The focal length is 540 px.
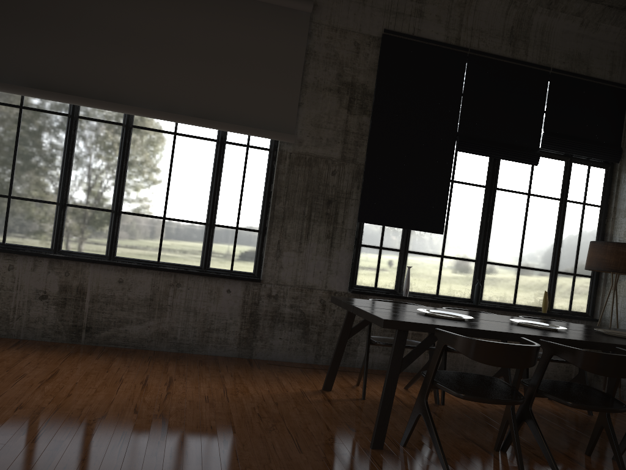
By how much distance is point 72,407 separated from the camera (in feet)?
13.7

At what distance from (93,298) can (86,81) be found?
8.25 ft

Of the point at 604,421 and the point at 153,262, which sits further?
the point at 153,262

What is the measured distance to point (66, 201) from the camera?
6.34 meters

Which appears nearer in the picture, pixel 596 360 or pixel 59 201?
pixel 596 360

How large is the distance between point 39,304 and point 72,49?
2.94 metres

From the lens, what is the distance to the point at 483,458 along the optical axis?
429 centimetres

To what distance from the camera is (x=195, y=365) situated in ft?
19.9

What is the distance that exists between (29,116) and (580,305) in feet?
25.3

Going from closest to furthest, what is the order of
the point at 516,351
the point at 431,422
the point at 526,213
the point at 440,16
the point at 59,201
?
the point at 516,351 < the point at 431,422 < the point at 59,201 < the point at 440,16 < the point at 526,213

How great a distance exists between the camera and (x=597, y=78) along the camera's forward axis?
772cm

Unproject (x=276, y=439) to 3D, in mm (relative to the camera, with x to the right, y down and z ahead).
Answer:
(-274, 1410, 4087)

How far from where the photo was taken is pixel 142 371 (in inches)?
216

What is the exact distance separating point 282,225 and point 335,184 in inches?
34.2

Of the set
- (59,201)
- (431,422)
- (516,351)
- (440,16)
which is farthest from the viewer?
(440,16)

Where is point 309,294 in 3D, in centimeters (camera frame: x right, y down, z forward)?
(-5, 53, 692)

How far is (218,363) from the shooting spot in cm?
632

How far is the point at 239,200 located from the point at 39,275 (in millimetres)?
2463

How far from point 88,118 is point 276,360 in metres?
3.69

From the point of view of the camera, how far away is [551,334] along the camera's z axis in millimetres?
4696

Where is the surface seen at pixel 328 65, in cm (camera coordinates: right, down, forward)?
(20, -237, 687)

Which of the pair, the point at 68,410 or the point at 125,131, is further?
the point at 125,131

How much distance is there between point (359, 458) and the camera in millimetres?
3940
